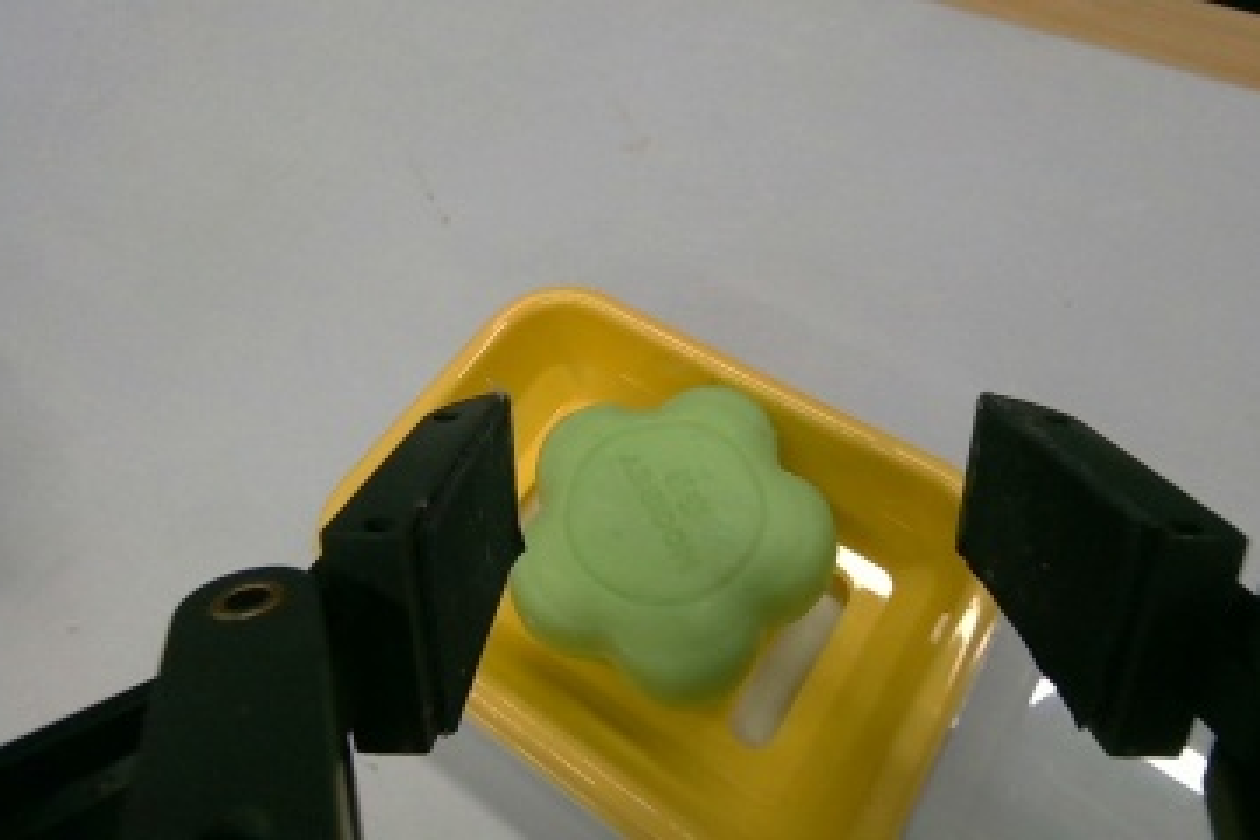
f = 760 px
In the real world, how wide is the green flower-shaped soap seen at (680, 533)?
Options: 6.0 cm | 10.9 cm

6.0 cm

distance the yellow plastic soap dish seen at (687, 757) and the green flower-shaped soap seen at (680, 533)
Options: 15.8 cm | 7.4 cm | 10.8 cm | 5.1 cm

5.1 cm

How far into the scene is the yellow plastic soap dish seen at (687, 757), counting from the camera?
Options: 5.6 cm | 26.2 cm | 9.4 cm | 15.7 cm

15.7 cm

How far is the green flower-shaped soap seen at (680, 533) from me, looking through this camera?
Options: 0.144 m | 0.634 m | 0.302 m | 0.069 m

0.144 m

